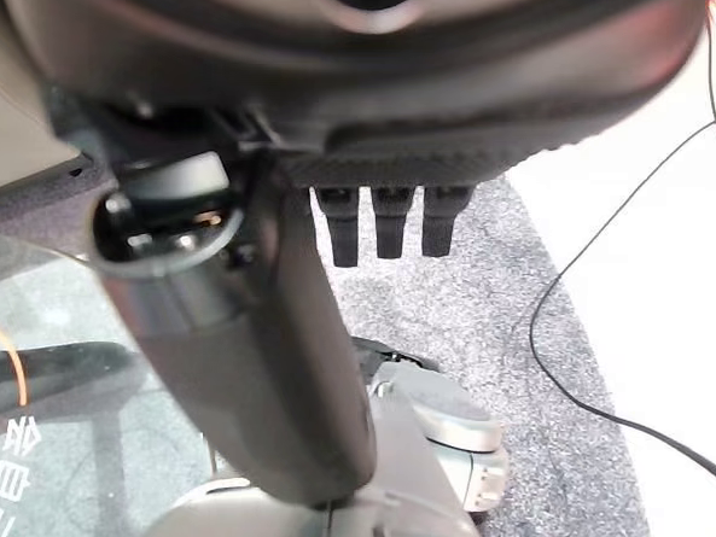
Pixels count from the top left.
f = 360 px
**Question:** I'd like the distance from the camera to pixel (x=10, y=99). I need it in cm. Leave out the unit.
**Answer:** 47.0

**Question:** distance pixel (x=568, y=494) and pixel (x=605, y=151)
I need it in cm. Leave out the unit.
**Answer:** 54.6

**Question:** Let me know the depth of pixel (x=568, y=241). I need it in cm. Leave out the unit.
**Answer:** 59.5

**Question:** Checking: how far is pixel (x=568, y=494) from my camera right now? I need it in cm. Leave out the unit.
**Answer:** 50.0

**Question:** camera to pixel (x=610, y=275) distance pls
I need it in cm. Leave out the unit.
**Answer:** 57.7

